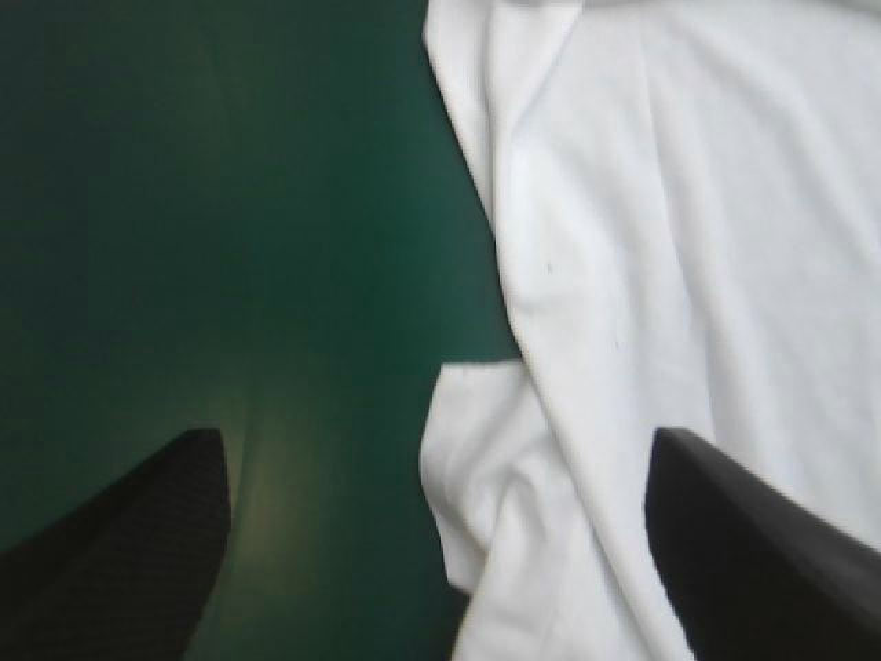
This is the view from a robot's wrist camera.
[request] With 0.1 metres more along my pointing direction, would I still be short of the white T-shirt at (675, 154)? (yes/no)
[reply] yes
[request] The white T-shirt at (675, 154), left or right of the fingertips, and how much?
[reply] right: 0.120 metres
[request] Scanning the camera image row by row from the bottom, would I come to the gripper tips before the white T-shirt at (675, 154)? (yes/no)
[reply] yes
